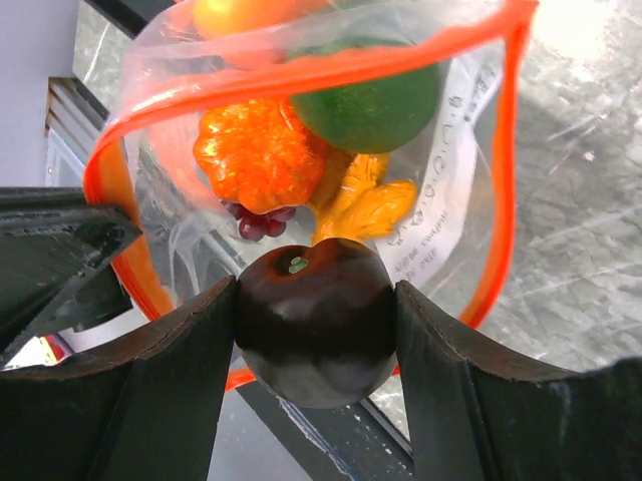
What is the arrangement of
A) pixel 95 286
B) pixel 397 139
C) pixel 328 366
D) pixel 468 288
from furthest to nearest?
pixel 95 286 > pixel 468 288 > pixel 397 139 > pixel 328 366

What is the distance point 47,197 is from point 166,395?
0.222 feet

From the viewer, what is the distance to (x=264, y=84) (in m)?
0.093

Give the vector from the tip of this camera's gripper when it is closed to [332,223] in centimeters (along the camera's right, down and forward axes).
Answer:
(0.8, -2.8, 10.4)

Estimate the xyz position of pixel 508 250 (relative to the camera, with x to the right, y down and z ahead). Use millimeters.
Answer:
(62, 4, 136)

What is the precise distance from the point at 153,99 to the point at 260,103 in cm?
12.3

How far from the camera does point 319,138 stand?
0.223 metres

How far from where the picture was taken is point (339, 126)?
7.22 inches

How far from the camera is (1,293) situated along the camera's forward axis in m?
0.111

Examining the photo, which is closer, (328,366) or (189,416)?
(189,416)

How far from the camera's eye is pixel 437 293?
28.7cm

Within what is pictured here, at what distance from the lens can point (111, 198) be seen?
115 millimetres

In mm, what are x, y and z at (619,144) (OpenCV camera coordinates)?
(154, -49, 206)

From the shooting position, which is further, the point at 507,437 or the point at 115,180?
the point at 115,180

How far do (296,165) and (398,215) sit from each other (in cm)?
6.4

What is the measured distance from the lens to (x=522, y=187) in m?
0.238

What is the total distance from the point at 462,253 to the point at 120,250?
215mm

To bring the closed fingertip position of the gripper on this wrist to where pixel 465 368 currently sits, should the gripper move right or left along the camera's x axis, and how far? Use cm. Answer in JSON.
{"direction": "right", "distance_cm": 3.0}

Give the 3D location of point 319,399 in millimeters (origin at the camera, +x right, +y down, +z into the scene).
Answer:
(-3, 54, 131)

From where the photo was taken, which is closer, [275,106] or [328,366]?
[328,366]

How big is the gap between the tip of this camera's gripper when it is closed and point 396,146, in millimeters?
89

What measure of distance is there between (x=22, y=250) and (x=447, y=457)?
0.389ft

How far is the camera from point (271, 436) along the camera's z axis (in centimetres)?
44.0

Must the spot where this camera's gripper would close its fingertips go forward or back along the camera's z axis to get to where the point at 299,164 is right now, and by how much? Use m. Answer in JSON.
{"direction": "forward", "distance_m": 0.071}

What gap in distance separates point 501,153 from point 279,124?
5.13 inches

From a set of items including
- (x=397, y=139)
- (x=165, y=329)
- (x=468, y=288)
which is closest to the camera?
(x=165, y=329)

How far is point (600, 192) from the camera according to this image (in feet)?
0.708
